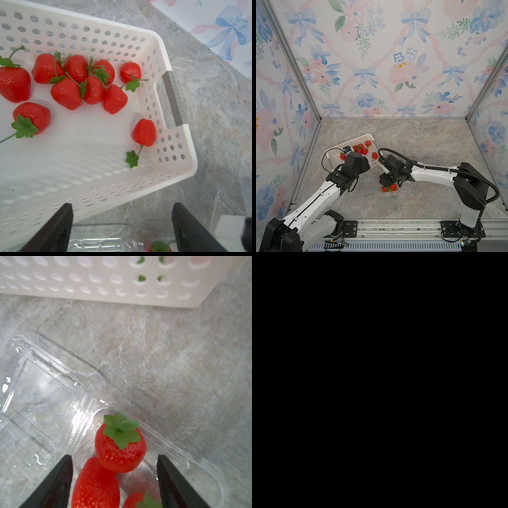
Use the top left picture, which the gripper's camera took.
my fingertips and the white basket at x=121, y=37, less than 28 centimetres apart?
yep

